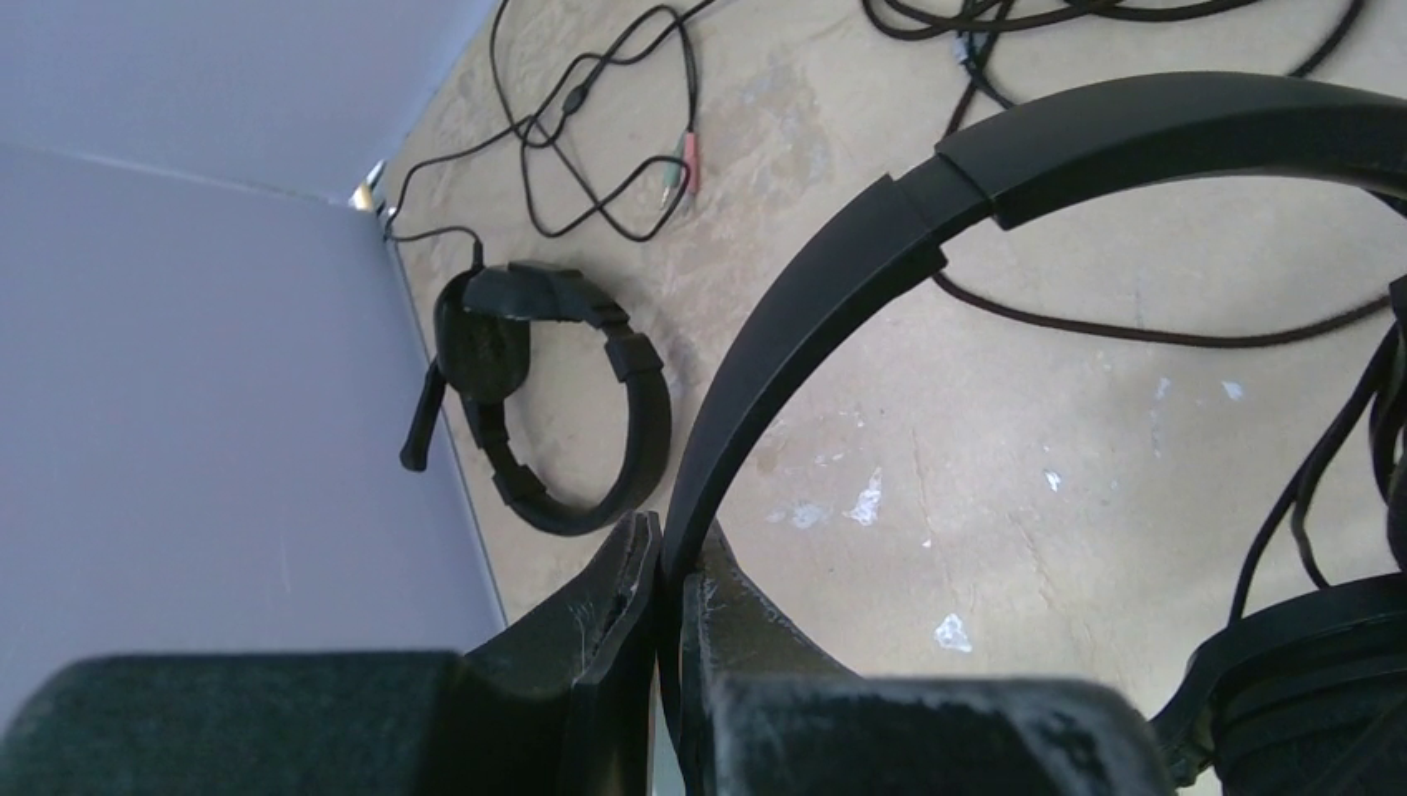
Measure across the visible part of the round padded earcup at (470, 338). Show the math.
True size: about 8.0 cm
Edge pixels: (434, 309), (523, 382)
Size in pixels = sqrt((523 - 434)^2 + (382 - 309)^2) = 115 px
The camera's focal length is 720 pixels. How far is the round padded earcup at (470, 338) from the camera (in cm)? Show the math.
Distance from the camera = focal length * true size / size in pixels = 720 * 8.0 / 115 = 50.1 cm
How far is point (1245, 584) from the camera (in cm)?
25.5
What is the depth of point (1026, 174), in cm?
7.5
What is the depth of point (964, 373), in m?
0.318
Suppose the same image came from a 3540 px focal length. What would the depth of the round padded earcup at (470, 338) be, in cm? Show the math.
Distance from the camera = focal length * true size / size in pixels = 3540 * 8.0 / 115 = 246.3 cm
